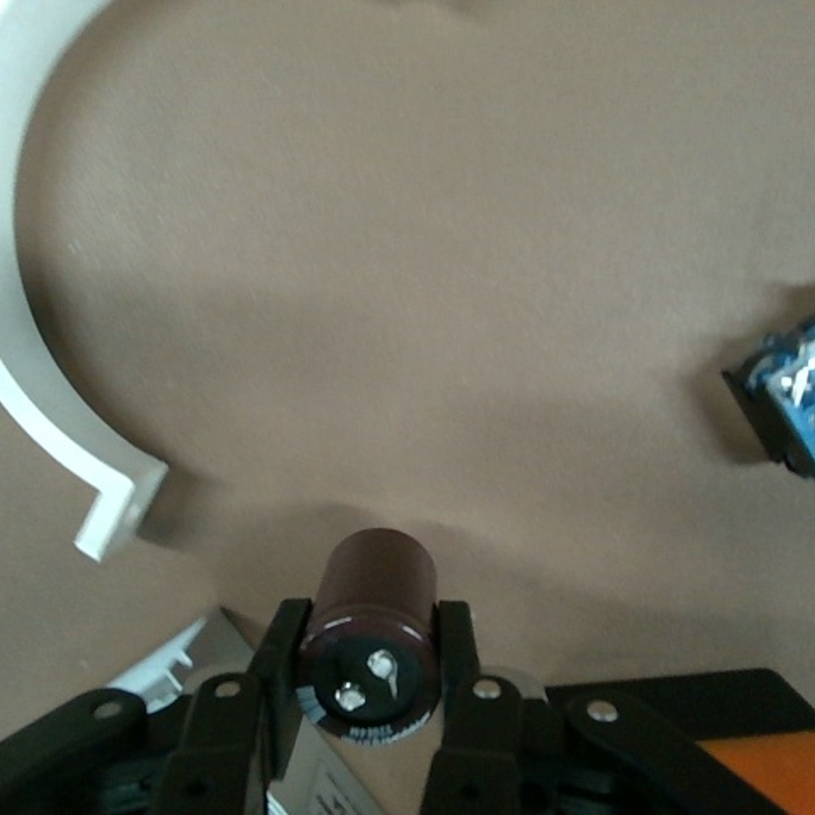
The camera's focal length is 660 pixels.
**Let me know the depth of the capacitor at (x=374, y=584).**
13.9 centimeters, roughly.

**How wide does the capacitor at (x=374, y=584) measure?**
The capacitor at (x=374, y=584): about 2.6 centimeters.

